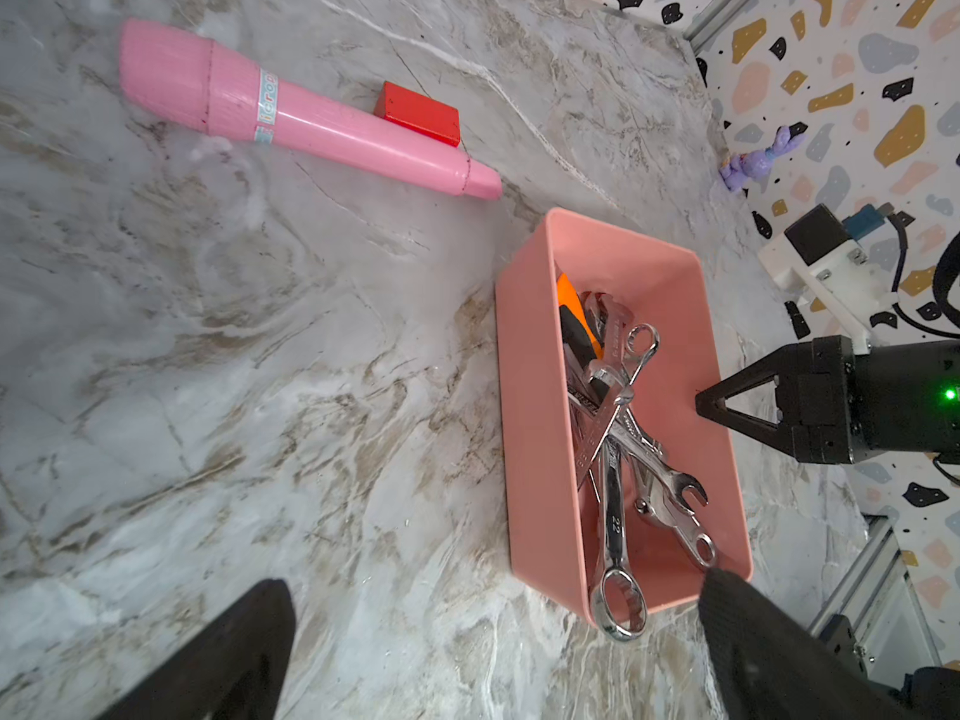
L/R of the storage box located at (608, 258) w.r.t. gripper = Right.
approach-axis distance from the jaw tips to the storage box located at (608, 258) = 261 mm.
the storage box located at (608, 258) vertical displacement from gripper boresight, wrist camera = Up 1 mm.
